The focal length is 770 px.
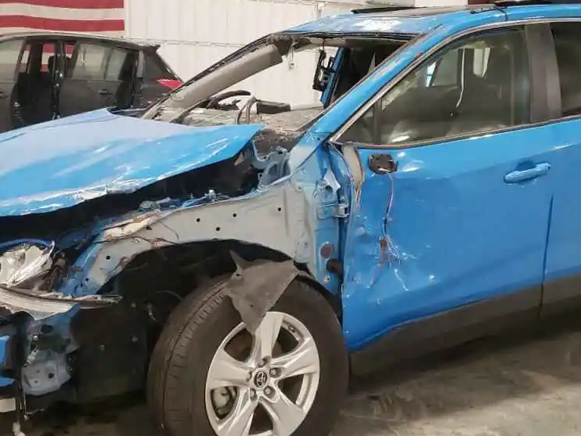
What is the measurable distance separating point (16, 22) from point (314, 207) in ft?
27.3

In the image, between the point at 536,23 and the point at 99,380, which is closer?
the point at 99,380

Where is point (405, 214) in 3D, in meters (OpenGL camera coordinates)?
(0.42, 0.01, -2.79)

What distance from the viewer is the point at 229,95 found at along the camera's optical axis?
154 inches

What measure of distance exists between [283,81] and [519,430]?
903cm

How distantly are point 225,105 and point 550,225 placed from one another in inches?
66.2

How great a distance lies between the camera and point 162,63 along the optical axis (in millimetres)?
8377

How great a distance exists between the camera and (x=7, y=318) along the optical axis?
2309 mm

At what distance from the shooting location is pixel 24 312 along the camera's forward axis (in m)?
2.31

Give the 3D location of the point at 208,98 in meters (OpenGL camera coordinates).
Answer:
(-0.40, 0.58, -3.80)

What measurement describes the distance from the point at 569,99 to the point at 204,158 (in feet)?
5.36

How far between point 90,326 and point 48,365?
0.57 ft

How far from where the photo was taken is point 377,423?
3076 millimetres

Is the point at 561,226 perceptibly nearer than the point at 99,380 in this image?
No

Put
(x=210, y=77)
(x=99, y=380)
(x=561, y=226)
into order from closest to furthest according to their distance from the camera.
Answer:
(x=99, y=380) < (x=561, y=226) < (x=210, y=77)

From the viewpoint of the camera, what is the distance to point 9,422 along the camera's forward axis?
3.08 m

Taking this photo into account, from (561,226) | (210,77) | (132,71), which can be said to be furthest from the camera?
(132,71)

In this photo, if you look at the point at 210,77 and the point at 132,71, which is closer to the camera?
the point at 210,77

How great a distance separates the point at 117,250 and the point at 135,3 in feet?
29.0

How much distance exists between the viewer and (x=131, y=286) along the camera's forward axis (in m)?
2.63

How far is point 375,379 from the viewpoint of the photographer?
350cm

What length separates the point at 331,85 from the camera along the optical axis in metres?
3.95

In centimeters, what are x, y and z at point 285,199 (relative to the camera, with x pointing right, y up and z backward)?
(-2, 6, -263)
